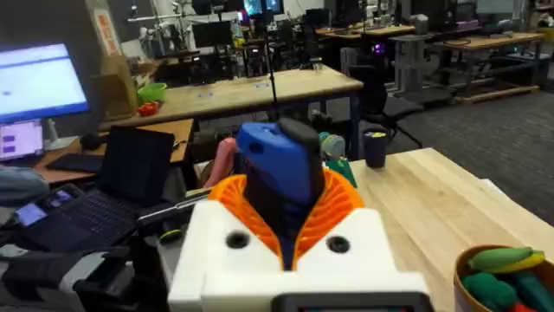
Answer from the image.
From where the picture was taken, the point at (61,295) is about 13 in away.
